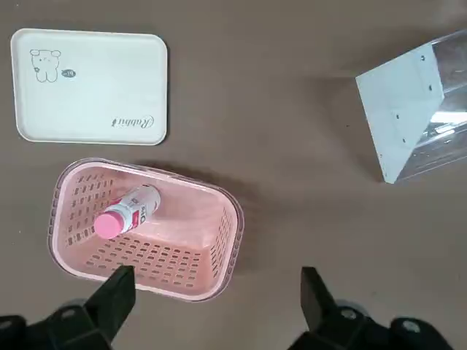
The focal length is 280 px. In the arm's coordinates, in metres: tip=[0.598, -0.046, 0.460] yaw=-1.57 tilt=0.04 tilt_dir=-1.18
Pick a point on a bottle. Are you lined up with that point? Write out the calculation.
Bottle: pixel (130, 211)
Spot straight below the gripper: (225, 190)
Offset right in the picture ≈ -0.150 m
Offset up in the picture ≈ -0.031 m
Picture right, in the arm's axes = (cos(yaw), sin(yaw)) = (cos(-1.57), sin(-1.57)) = (0.001, -1.000)
Picture up, in the arm's axes = (-sin(yaw), cos(yaw)) = (1.000, 0.001)
Move = offset right * picture right + offset up * picture up = -0.150 * (0.001, -1.000) + (-0.031) * (1.000, 0.001) = (-0.031, 0.150) m
New position = tip + move = (0.598, -0.046) + (-0.031, 0.150) = (0.567, 0.104) m
Length of the move = sqrt((-0.031)^2 + 0.150^2) = 0.153 m
Lined up (within 0.02 m)? 0.153 >= 0.02, so no
